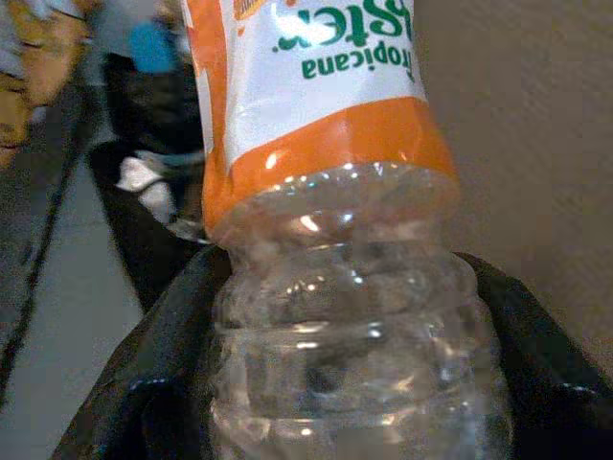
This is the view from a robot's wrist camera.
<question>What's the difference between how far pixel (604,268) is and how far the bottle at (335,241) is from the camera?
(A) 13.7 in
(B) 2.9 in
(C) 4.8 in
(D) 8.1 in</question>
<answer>D</answer>
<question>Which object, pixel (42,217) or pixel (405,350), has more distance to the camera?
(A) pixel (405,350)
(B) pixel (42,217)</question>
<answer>B</answer>
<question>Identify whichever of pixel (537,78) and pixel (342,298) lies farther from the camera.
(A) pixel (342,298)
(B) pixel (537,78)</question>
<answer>B</answer>
